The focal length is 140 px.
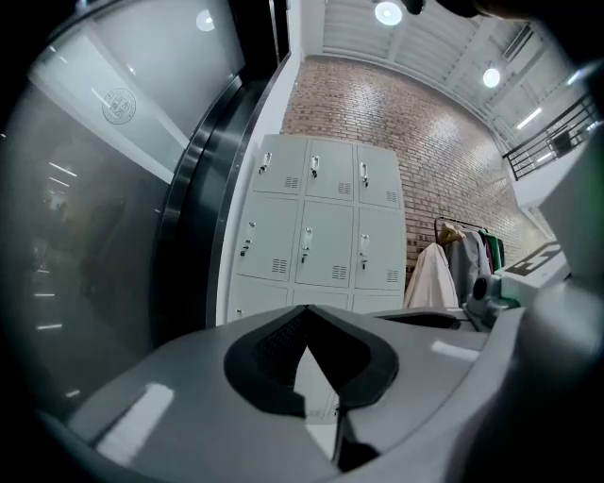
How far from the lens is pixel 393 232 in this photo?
2.231ft

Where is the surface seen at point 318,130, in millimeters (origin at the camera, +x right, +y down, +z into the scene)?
(166, -1141, 1274)

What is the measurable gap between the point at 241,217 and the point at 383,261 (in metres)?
0.762

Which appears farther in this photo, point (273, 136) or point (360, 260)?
point (273, 136)

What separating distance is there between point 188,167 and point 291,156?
1.791ft

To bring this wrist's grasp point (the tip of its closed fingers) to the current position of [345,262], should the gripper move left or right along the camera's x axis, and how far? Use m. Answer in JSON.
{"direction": "right", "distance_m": 0.198}

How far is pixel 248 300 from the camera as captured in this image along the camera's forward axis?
0.628m

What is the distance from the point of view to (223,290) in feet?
1.988

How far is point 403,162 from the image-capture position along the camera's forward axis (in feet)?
3.993

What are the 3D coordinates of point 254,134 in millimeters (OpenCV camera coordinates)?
(-289, -631, 716)

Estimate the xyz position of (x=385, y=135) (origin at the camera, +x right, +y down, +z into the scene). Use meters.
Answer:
(0.948, -1.195, 1.279)

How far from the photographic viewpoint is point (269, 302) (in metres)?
0.627

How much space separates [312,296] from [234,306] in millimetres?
386

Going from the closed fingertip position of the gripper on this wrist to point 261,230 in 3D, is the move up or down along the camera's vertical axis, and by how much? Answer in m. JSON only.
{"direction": "up", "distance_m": 0.097}

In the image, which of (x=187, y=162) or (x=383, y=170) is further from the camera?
(x=383, y=170)

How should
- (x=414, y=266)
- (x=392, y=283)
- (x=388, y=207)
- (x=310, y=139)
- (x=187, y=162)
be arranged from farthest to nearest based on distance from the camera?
(x=414, y=266) > (x=310, y=139) > (x=388, y=207) > (x=392, y=283) > (x=187, y=162)

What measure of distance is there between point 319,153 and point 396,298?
2.984 ft

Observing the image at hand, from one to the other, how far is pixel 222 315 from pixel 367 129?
6.829 feet

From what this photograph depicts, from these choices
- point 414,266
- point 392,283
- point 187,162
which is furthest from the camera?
point 414,266

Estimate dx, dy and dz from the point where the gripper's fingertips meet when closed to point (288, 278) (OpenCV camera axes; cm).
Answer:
(-7.5, 13.0, 53.6)

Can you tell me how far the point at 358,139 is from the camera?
1.257 meters

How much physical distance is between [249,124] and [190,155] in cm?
34.7

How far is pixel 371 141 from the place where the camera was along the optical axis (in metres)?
1.256

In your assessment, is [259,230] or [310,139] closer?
[259,230]

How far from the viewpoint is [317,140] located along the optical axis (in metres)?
0.780

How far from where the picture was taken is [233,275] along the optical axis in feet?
2.122

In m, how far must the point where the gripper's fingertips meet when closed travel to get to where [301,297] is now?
0.564
